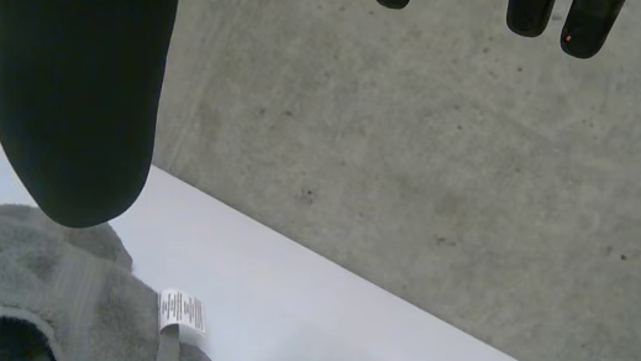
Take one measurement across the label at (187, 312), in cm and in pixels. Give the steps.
Actual size ≈ 3.8 cm
Opposite edges: (159, 312), (204, 312)
Size in pixels = 204 - 159 = 45 px
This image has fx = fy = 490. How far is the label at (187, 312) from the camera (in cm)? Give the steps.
Depth = focal length × actual size / size in pixels = 490 × 3.8 / 45 = 41.4 cm
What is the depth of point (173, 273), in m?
0.548
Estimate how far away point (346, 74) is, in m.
0.677
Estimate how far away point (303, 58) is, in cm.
68.0
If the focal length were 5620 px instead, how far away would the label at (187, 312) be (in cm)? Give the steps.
Depth = focal length × actual size / size in pixels = 5620 × 3.8 / 45 = 474.6 cm
